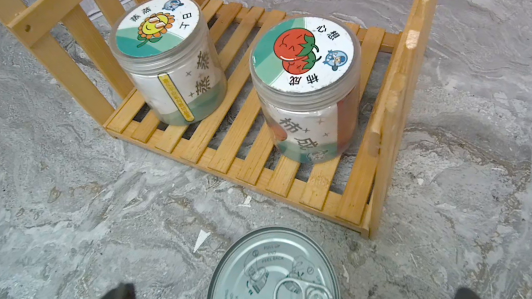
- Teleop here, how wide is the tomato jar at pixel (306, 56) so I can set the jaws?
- 2.9 in
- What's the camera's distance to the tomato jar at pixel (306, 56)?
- 9.8 in
